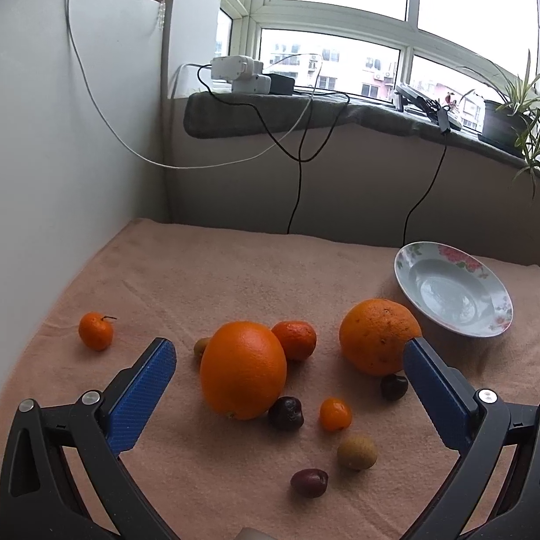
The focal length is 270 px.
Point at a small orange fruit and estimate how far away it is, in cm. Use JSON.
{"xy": [296, 336], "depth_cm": 21.7}
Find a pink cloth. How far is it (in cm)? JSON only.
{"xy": [215, 475], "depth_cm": 13.9}
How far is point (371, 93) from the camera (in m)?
1.041
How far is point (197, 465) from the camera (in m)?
0.143
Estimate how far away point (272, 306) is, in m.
0.283
